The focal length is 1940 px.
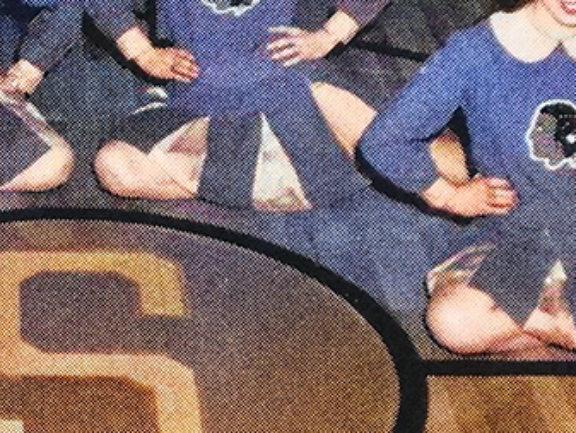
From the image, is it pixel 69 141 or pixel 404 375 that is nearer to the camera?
pixel 404 375

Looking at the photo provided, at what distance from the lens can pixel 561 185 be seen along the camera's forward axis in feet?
15.0

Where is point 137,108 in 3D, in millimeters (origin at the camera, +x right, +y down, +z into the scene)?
(-420, -300, 5419)

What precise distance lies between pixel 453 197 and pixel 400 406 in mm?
542

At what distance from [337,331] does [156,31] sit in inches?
52.3

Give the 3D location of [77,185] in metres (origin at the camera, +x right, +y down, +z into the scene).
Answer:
(-0.55, -0.08, 5.06)

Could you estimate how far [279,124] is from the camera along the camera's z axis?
16.6ft

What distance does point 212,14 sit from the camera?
16.6 ft

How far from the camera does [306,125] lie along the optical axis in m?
5.07

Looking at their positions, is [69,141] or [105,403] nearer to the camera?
[105,403]

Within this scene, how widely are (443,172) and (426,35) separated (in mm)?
1090

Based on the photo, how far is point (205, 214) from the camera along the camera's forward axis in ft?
16.3

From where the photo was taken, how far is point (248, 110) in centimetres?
506

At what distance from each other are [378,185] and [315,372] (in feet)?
2.85

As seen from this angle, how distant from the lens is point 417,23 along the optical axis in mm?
6195

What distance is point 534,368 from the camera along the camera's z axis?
450 centimetres

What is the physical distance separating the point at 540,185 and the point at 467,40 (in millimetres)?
381

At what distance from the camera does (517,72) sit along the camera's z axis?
14.8 feet

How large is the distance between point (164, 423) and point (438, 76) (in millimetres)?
1040

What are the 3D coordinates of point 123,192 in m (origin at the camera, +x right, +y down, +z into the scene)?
(-0.42, -0.06, 5.02)
